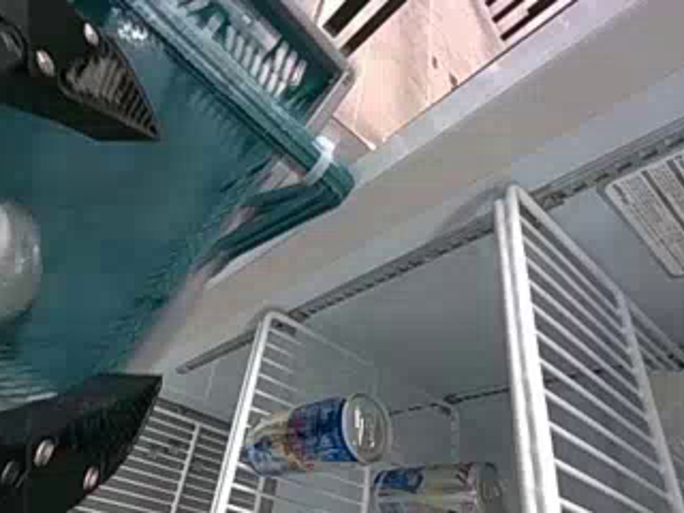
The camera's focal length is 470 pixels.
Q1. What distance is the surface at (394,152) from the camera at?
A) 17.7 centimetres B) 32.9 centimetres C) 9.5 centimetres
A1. B) 32.9 centimetres

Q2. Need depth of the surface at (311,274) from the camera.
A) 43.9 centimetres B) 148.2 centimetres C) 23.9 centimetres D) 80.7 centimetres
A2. A) 43.9 centimetres

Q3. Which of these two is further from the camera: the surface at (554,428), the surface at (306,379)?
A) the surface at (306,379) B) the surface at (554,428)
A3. A) the surface at (306,379)

